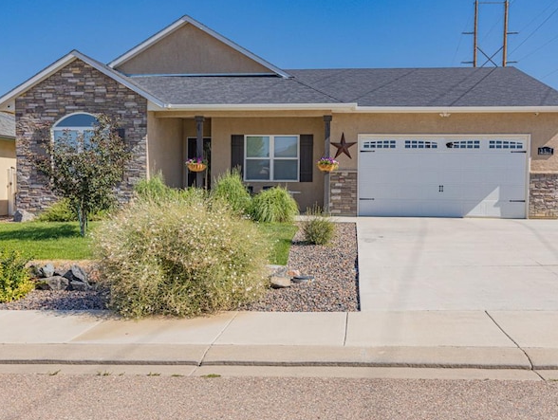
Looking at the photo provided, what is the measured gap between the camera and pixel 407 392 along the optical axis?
4.63 m

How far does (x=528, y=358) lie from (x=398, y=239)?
24.0 ft

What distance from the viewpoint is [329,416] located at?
4.18 m

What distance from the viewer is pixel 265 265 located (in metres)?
7.92

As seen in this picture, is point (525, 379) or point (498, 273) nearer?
point (525, 379)

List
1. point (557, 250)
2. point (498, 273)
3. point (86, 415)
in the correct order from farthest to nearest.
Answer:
point (557, 250)
point (498, 273)
point (86, 415)

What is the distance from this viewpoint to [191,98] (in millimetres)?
17284

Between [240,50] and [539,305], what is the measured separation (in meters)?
14.9

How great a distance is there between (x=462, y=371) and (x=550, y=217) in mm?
13409

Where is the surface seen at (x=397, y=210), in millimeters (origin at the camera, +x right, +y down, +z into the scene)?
(3655, 29, 17229)

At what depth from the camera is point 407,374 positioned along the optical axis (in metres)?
5.07

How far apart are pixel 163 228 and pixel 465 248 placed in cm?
668

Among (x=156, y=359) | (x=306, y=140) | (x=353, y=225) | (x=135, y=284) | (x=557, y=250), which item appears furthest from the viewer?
(x=306, y=140)

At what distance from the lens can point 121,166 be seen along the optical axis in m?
12.2

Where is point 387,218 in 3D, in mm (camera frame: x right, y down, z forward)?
(3255, 256, 16685)

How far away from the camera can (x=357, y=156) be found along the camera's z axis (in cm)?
1724

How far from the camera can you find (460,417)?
4.11m

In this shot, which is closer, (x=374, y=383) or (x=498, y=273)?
(x=374, y=383)

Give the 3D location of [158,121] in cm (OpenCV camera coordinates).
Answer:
(-379, -277, 1756)

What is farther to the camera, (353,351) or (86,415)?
(353,351)

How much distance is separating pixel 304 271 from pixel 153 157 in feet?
30.3

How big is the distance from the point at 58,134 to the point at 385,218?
1018 centimetres

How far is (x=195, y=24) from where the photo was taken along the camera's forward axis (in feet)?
64.1
